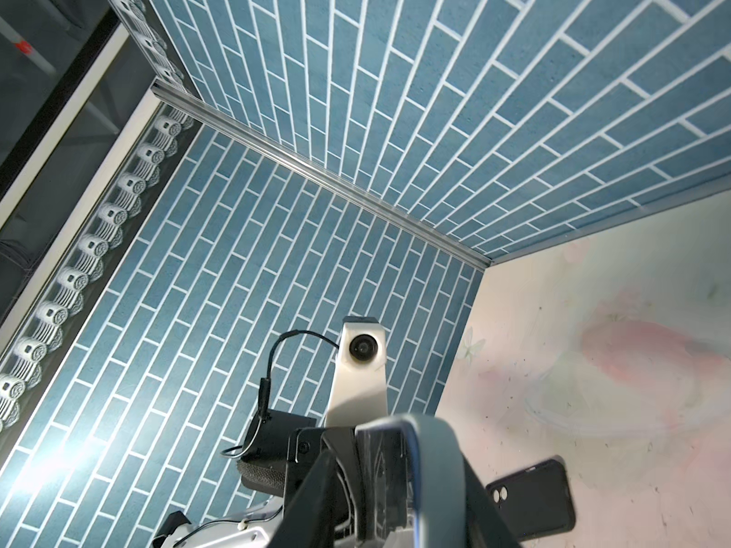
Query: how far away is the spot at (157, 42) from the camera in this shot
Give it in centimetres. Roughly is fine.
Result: Close to 66 cm.
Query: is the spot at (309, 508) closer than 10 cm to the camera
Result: yes
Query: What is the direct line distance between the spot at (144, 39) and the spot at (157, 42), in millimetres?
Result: approx 37 mm
